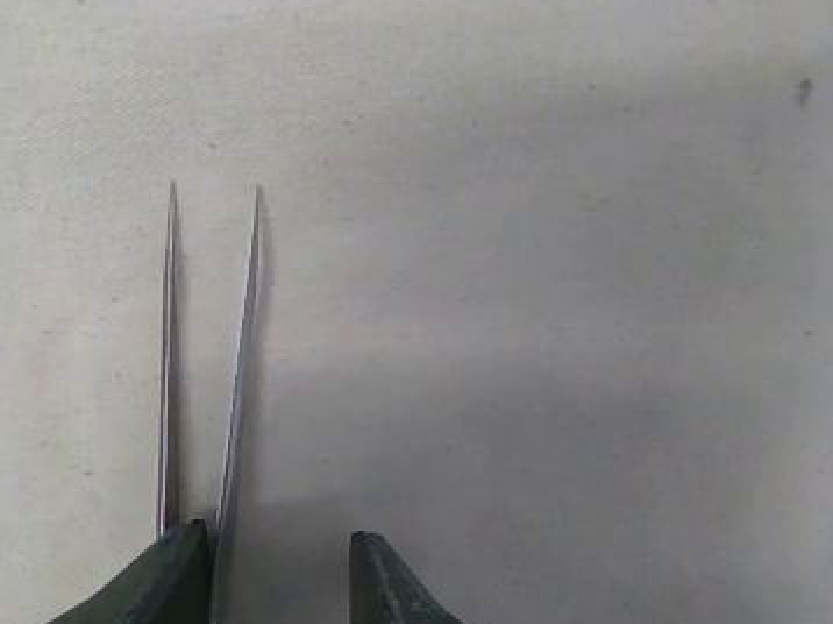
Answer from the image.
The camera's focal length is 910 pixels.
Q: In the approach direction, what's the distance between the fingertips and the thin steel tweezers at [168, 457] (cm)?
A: 1.1
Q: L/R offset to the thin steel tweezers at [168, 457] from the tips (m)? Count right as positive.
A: -0.018
